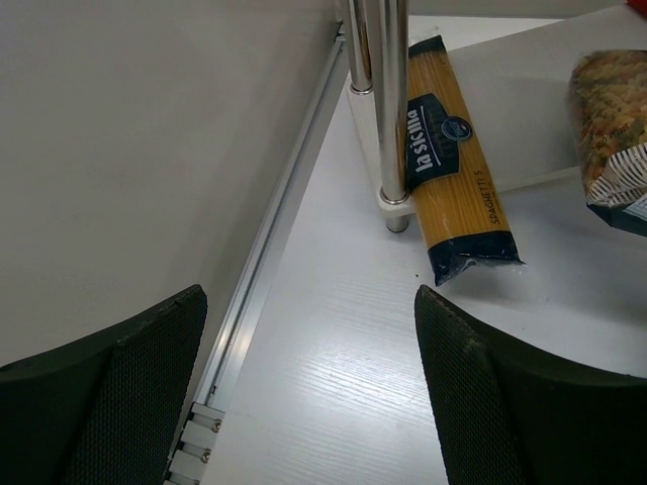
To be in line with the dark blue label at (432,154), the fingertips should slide 108mm to the right.
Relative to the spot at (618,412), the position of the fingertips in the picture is higher.
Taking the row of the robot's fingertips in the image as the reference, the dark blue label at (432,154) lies above it.
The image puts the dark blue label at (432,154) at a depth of 381mm.
